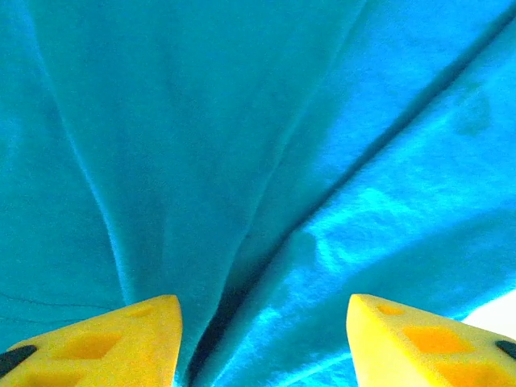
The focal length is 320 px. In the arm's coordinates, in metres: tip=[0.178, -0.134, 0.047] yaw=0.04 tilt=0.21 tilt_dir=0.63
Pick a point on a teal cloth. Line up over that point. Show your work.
Teal cloth: pixel (262, 161)
Where the gripper would land: (249, 257)
Error right in the image ≈ 0.007 m
Error up in the image ≈ 0.038 m
Image right, in the arm's axes = (cos(yaw), sin(yaw)) = (cos(0.04), sin(0.04)) = (0.999, 0.040)
Image up, in the arm's axes = (-sin(yaw), cos(yaw)) = (-0.040, 0.999)
Move = error right × image right + error up × image up = 0.007 × (0.999, 0.040) + 0.038 × (-0.040, 0.999) = (0.005, 0.038) m
Target = tip + move = (0.178, -0.134) + (0.005, 0.038) = (0.183, -0.096) m
Distance to move = √(0.005² + 0.038²) = 0.038 m
Lined up to begin with (within 0.02 m)? 0.038 ≥ 0.02, so no
